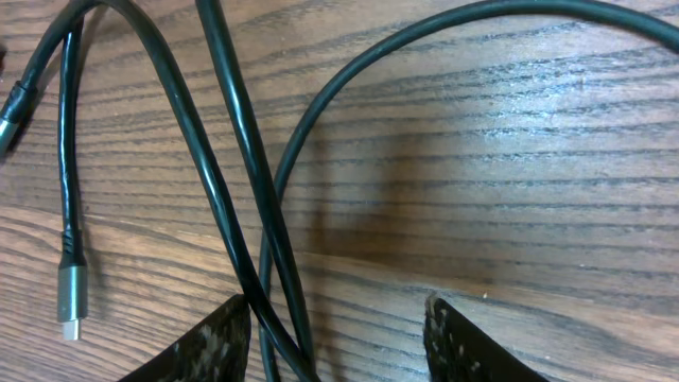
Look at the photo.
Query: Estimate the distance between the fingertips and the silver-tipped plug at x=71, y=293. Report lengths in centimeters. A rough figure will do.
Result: 11
